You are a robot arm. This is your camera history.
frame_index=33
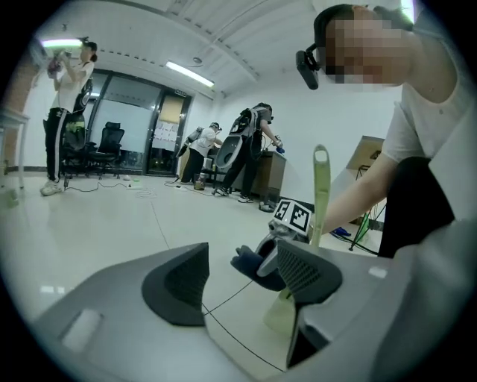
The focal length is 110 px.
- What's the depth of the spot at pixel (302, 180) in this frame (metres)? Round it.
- 1.6 metres
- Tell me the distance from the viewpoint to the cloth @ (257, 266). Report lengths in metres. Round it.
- 0.2 metres
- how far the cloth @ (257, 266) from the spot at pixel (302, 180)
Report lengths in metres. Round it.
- 1.7 metres
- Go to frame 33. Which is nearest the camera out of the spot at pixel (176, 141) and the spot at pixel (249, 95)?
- The spot at pixel (249, 95)
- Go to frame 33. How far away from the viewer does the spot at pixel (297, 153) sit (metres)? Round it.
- 1.7 metres
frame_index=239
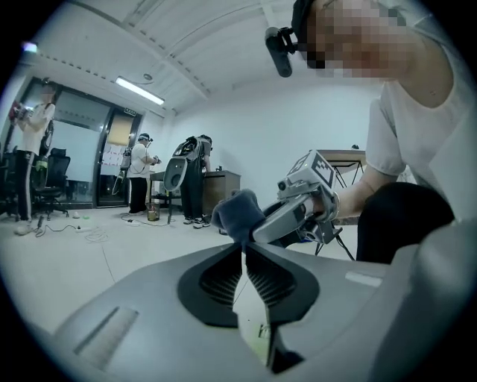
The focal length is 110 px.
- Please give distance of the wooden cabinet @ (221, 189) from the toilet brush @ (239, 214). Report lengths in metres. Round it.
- 1.4 metres
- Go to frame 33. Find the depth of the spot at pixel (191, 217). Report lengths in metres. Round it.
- 0.8 metres
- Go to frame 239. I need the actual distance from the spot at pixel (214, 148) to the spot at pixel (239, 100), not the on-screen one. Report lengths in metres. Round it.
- 1.2 metres
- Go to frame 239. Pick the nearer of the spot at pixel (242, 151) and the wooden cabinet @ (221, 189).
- The wooden cabinet @ (221, 189)
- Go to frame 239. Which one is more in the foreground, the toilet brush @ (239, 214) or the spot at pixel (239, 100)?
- The toilet brush @ (239, 214)
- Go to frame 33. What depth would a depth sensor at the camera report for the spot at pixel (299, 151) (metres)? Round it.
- 1.7 metres
